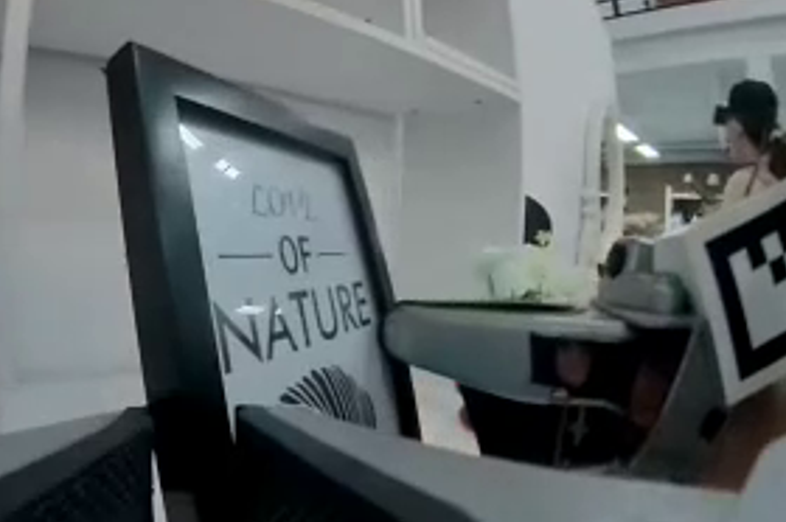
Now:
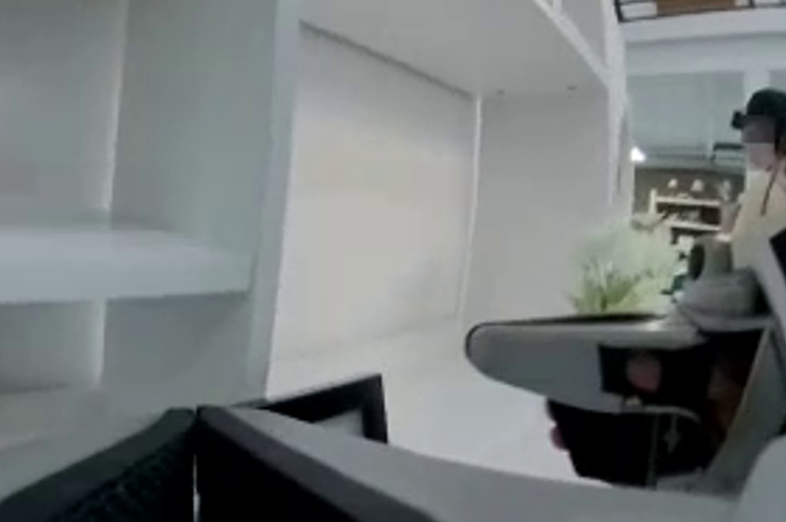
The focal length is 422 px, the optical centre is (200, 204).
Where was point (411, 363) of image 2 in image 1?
hidden
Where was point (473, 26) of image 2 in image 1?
[329, 60]
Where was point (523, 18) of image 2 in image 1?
[369, 49]
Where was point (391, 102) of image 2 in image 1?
hidden
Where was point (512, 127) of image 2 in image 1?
[429, 144]
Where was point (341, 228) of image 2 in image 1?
hidden
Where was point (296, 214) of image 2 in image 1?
hidden
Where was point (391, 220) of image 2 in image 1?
hidden
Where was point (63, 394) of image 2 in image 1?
out of view
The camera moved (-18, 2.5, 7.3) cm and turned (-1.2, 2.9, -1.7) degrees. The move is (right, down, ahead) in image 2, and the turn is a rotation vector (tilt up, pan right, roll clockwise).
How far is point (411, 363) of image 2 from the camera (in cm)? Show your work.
Match in image 1: hidden, so can't triangulate
Depth ≈ 62.9 cm
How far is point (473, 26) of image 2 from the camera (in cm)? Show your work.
Match in image 1: (329, 60)
Lens distortion: too large to triangulate
Depth ≈ 42.7 cm
